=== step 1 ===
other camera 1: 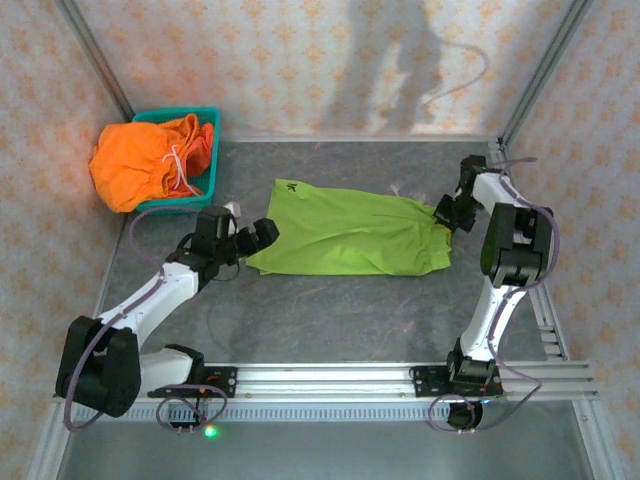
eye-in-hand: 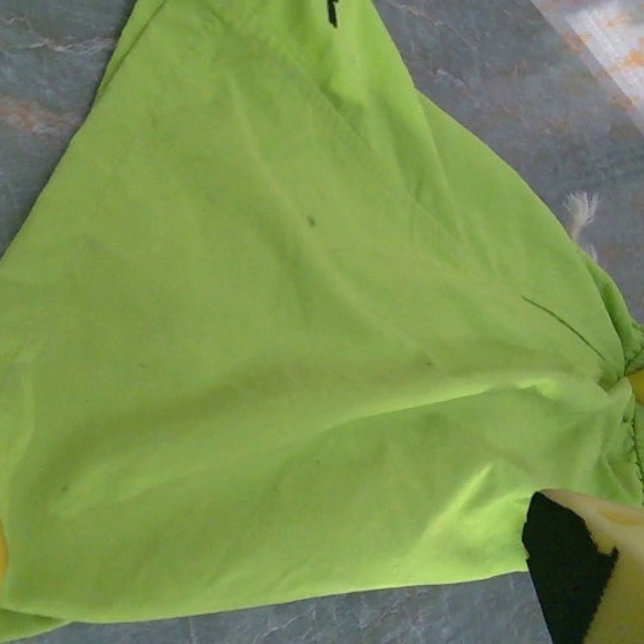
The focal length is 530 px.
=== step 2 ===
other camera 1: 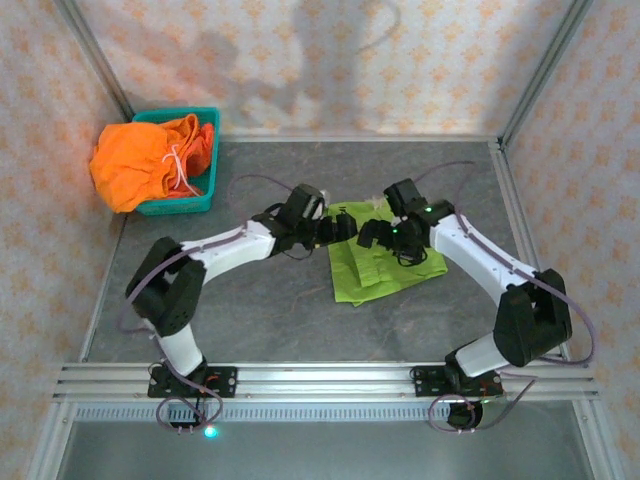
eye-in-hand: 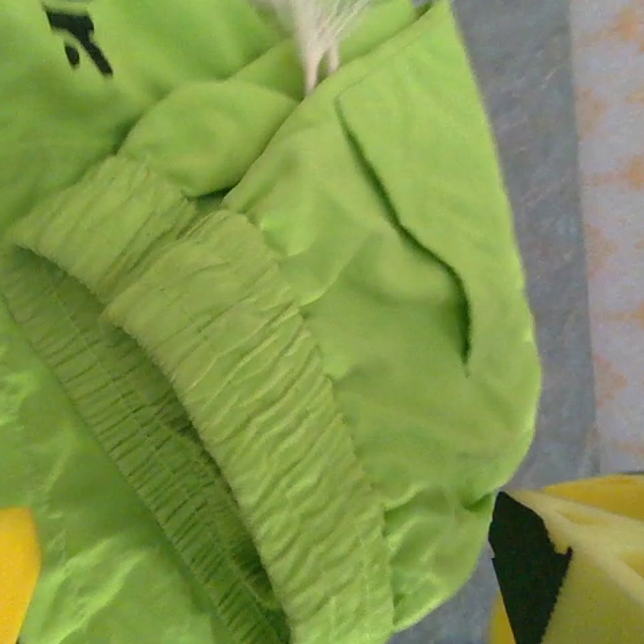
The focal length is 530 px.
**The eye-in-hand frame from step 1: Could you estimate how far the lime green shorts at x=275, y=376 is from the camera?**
The scene depth at the lime green shorts at x=275, y=376 is 22.1 cm.

